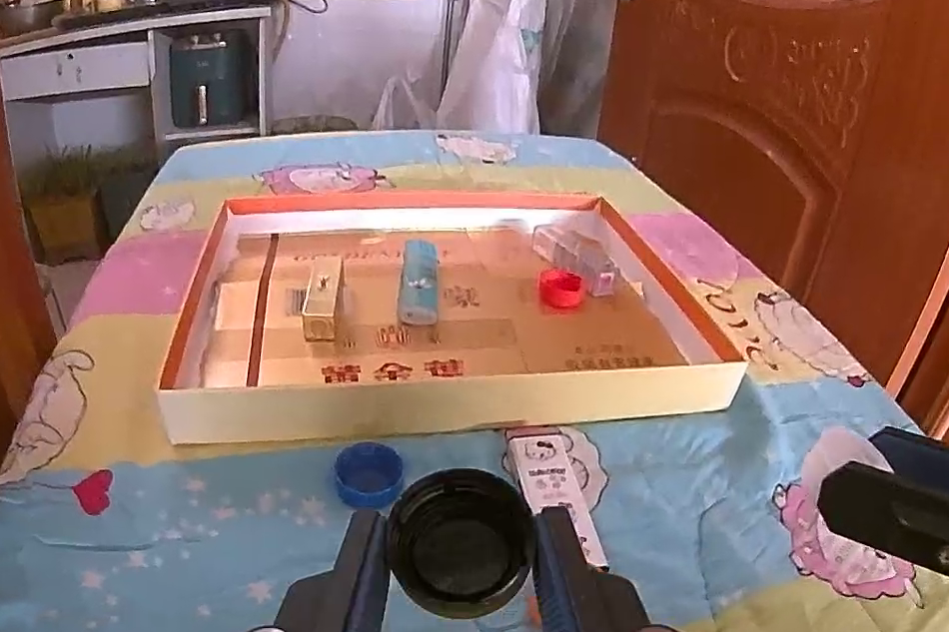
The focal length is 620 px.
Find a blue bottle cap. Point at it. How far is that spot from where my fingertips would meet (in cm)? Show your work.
Where the fingertips would meet: at (463, 527), depth ≈ 13.1 cm
Blue bottle cap: at (367, 469), depth ≈ 26.4 cm
Ahead = object depth - fingertip depth = 26.4 - 13.1 = 13.3 cm
Right of the fingertips ≈ -4.2 cm
Down from the fingertips ≈ 1.0 cm
Total distance = √(ahead² + right² + down²) = √(13.3² + (-4.2)² + 1.0²) = 14.0 cm
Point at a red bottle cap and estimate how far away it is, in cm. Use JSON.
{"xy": [560, 289], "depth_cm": 40.3}
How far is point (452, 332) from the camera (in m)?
0.356
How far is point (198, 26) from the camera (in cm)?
146.0
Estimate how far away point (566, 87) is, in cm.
167.5
